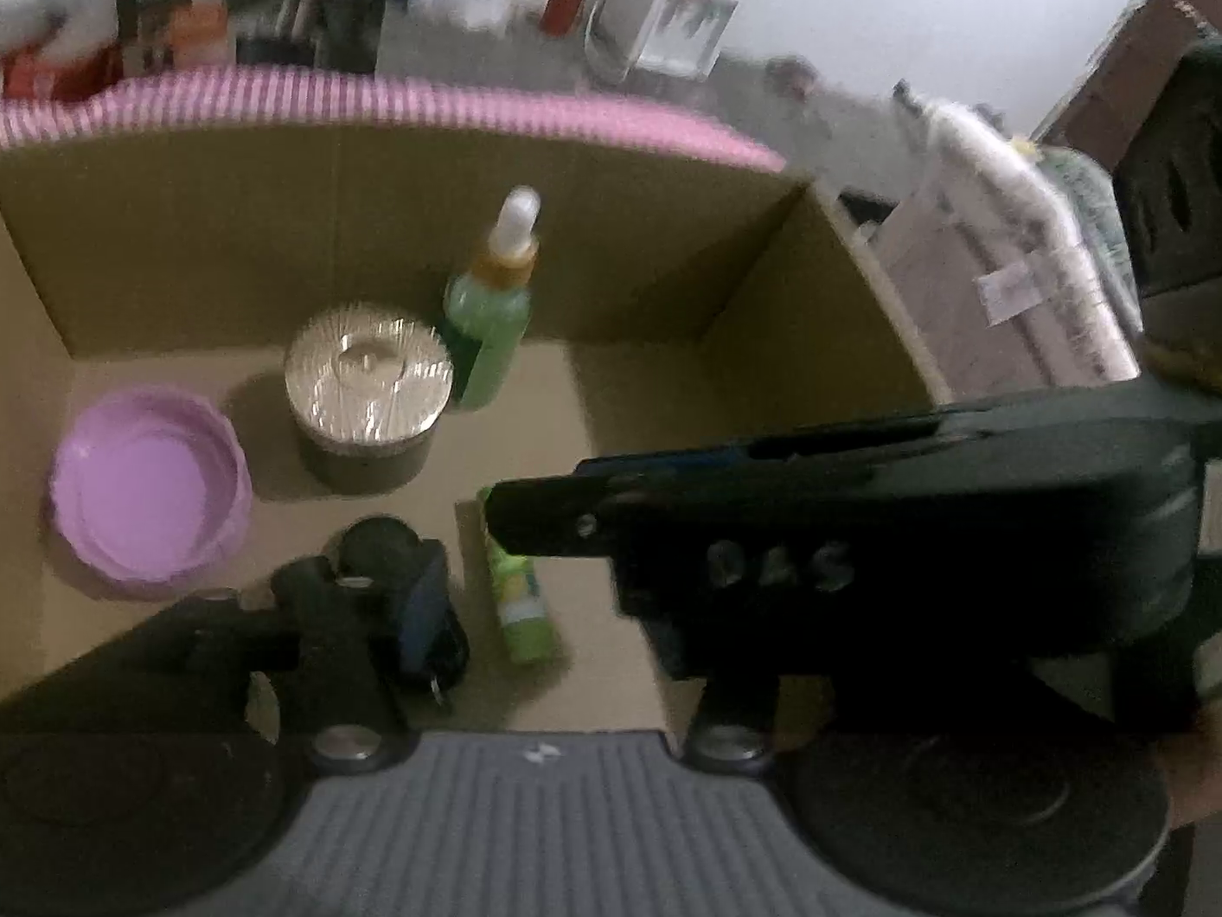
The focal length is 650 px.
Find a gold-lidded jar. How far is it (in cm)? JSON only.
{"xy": [366, 401], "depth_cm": 20.7}
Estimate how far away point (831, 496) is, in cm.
6.9
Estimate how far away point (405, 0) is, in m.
1.367
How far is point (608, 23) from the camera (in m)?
1.540
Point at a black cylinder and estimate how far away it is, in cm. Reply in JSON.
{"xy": [381, 550], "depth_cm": 20.9}
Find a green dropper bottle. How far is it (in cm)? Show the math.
Location: (489, 323)
Edges: (444, 292), (530, 303)
Size in pixels = √((530 − 444)² + (303 − 292)²) = 87 px
Actual size ≈ 3.1 cm
Distance = focal length × actual size ÷ size in pixels = 650 × 3.1 ÷ 87 = 23.2 cm
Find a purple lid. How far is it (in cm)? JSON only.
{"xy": [147, 498], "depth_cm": 19.9}
